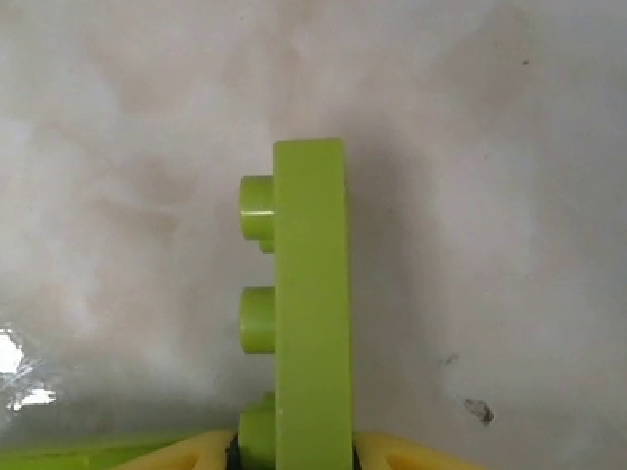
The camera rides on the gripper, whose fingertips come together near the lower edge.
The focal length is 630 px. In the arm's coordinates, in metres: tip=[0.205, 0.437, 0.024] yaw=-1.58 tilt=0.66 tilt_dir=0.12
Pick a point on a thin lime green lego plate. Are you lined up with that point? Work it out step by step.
Thin lime green lego plate: at (311, 299)
Going straight down, the gripper lands at: (294, 461)
Gap right in the picture ≈ 0.005 m
Gap up in the picture ≈ 0.023 m
Picture right, in the arm's axes = (cos(yaw), sin(yaw)) = (cos(-1.58), sin(-1.58)) = (-0.009, -1.000)
Picture up, in the arm's axes = (-sin(yaw), cos(yaw)) = (1.000, -0.009)
Move = gap right × picture right + gap up × picture up = 0.005 × (-0.009, -1.000) + 0.023 × (1.000, -0.009) = (0.023, -0.005) m
Goal = tip + move = (0.205, 0.437) + (0.023, -0.005) = (0.228, 0.432) m
Distance to move = √(0.023² + (-0.005)²) = 0.024 m
Lined up (within 0.02 m)? 0.024 ≥ 0.02, so no
